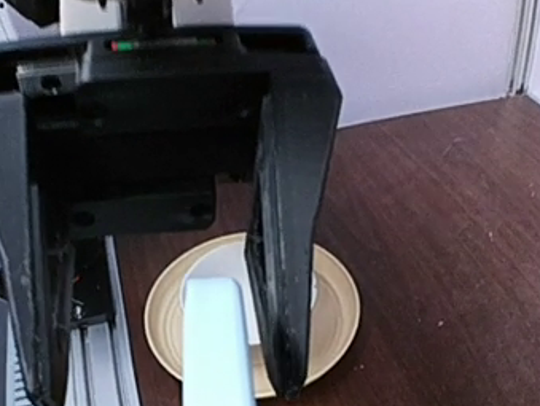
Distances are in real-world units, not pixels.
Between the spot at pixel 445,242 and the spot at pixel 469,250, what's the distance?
1.1 inches
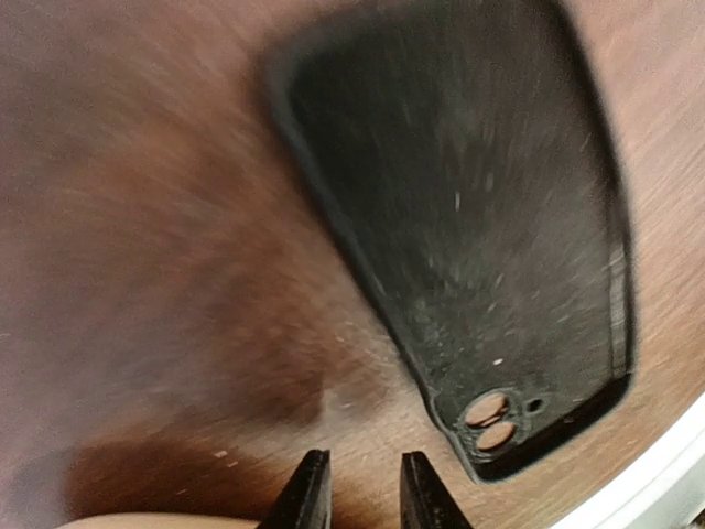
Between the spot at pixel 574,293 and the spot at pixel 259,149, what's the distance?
3.9 inches
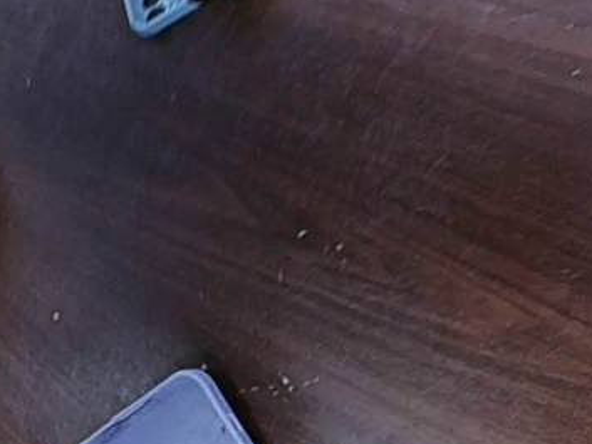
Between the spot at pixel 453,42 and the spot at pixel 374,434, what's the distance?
8.0 inches
